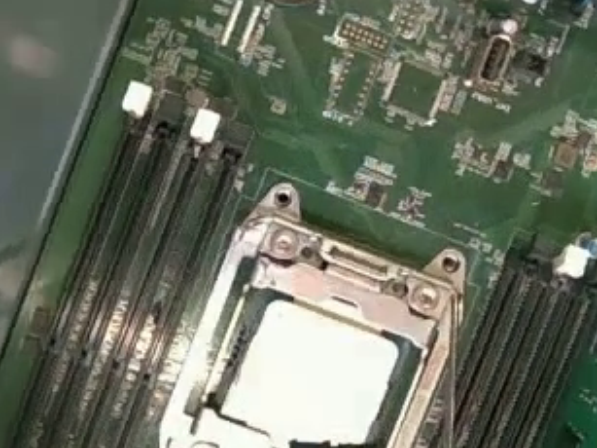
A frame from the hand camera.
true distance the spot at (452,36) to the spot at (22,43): 5.3 in
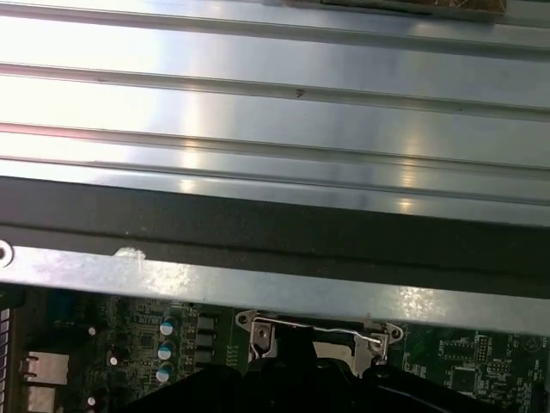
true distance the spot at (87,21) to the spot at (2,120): 3.5 in
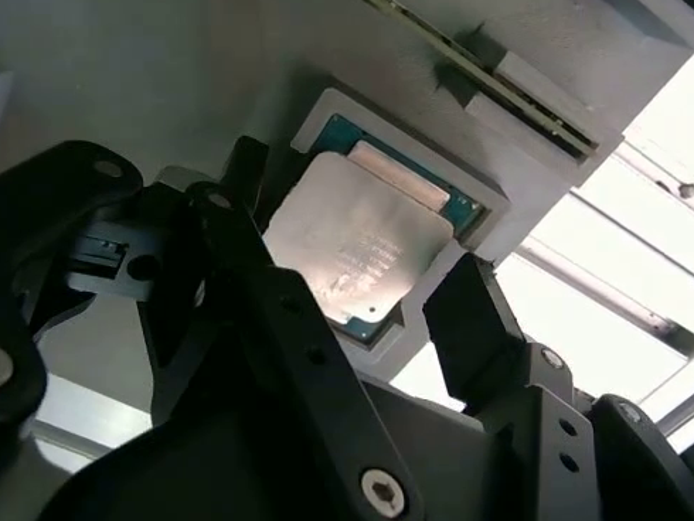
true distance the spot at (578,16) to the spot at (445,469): 4.4 in
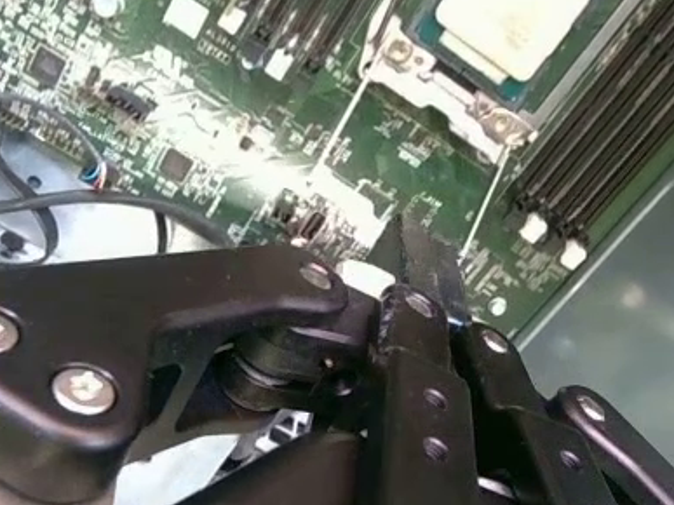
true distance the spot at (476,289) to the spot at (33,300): 9.5 in
